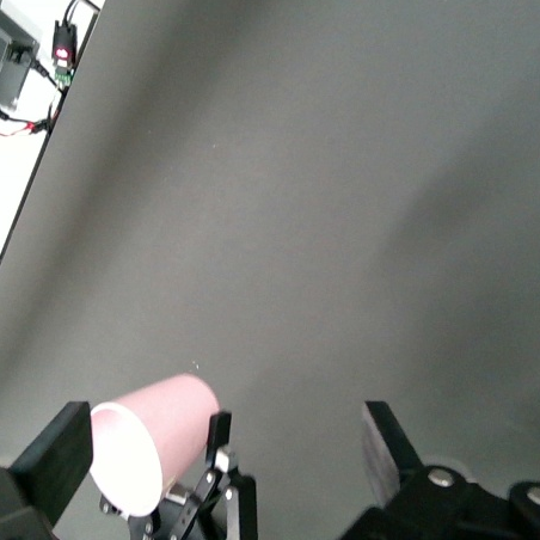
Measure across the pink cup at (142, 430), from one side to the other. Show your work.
Physical size: about 7.5 cm
Edge pixels: (108, 401), (187, 467)
Size in the image = sqrt((187 - 108)^2 + (467 - 401)^2) = 103 px
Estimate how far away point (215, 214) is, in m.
0.71
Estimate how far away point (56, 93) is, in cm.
72.4
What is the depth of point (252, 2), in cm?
58.5
